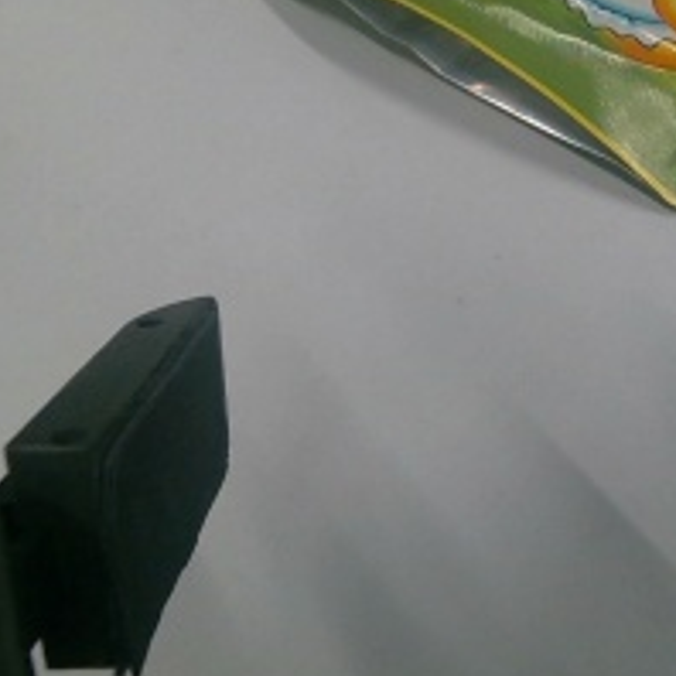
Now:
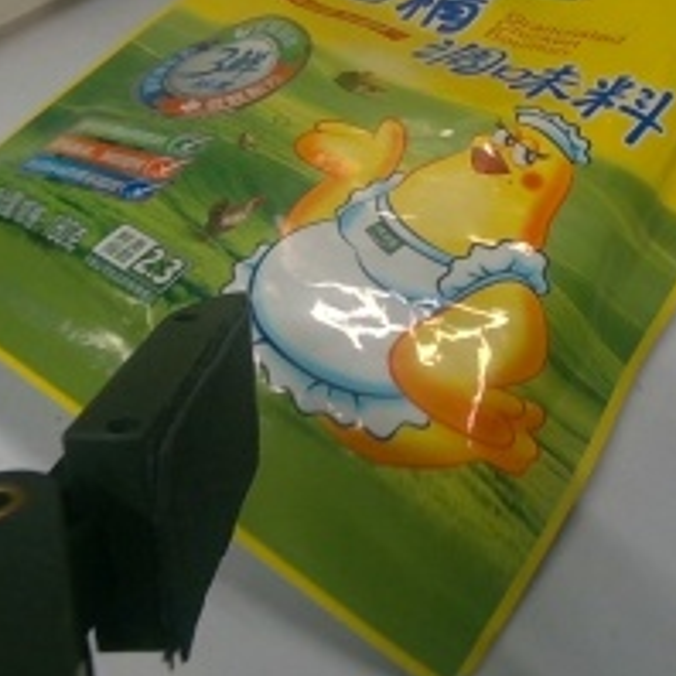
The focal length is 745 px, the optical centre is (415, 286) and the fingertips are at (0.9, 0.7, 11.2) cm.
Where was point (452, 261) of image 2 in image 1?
out of view
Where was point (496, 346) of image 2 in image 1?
out of view
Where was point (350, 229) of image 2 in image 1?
out of view
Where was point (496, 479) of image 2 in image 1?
out of view
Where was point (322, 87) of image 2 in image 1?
out of view
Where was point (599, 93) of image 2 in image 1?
out of view
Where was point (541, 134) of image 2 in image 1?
out of view
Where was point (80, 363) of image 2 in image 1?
out of view
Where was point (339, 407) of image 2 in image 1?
[618, 25]
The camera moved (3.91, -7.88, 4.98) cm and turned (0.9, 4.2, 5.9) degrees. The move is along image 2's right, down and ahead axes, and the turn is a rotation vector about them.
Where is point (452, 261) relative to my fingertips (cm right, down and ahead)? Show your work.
In image 1: out of view, so can't triangulate
Estimated depth ≈ 13.3 cm
Right of the camera = (x - centre x) * depth / focal length = (452 - 415) * 13.3 / 745 = 0.7 cm
Down from the camera = (y - centre y) * depth / focal length = (261 - 286) * 13.3 / 745 = -0.4 cm
Offset = (right, down, depth) - fingertips = (0.7, -0.4, 13.3) - (0.9, 0.7, 11.2) = (-0.2, -1.1, 2.1) cm
Would closing now pinch that exact spot? no
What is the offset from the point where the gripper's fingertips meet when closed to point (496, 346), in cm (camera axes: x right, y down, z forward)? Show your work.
In image 1: out of view, so can't triangulate
Estimated depth ≈ 12.6 cm
Right of the camera = (x - centre x) * depth / focal length = (496 - 415) * 12.6 / 745 = 1.4 cm
Down from the camera = (y - centre y) * depth / focal length = (346 - 286) * 12.6 / 745 = 1.0 cm
Offset = (right, down, depth) - fingertips = (1.4, 1.0, 12.6) - (0.9, 0.7, 11.2) = (0.5, 0.3, 1.4) cm
Would closing now pinch that exact spot? maybe
